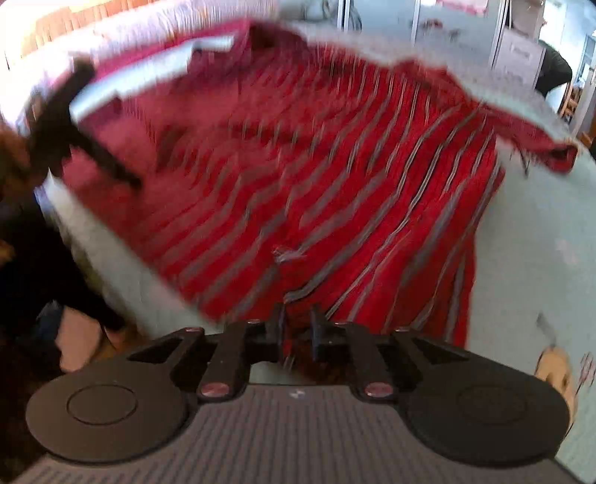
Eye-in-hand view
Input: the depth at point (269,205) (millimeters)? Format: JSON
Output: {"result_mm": 252}
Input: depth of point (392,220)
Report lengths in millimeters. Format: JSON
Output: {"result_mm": 241}
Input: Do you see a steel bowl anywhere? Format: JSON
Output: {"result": false}
